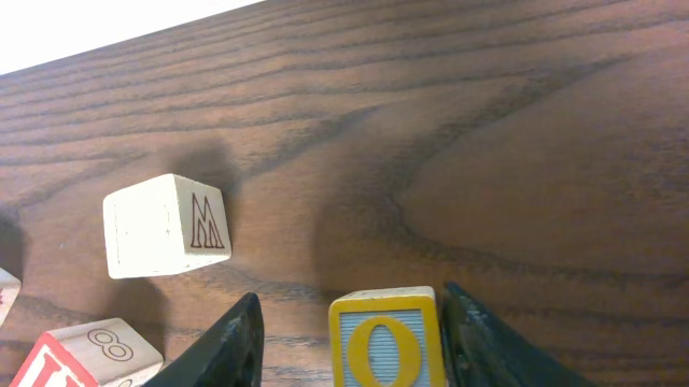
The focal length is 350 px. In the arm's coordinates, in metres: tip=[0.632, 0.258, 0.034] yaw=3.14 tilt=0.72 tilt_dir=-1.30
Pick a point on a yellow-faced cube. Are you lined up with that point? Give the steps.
Yellow-faced cube: at (385, 347)
Spot straight below the gripper: (340, 319)
Gap right in the image ≈ 0.012 m
Gap up in the image ≈ -0.006 m
Image right, in the arm's axes = (cos(yaw), sin(yaw)) = (cos(3.14), sin(3.14)) = (-1.000, 0.002)
Image up, in the arm's axes = (-sin(yaw), cos(yaw)) = (-0.002, -1.000)
Move = gap right * image right + gap up * image up = 0.012 * (-1.000, 0.002) + (-0.006) * (-0.002, -1.000) = (-0.012, 0.006) m
Target = tip + move = (0.632, 0.258) + (-0.012, 0.006) = (0.620, 0.264) m
Length of the move = sqrt((-0.012)^2 + 0.006^2) = 0.013 m
Lined up (within 0.02 m)? 0.013 < 0.02, so yes
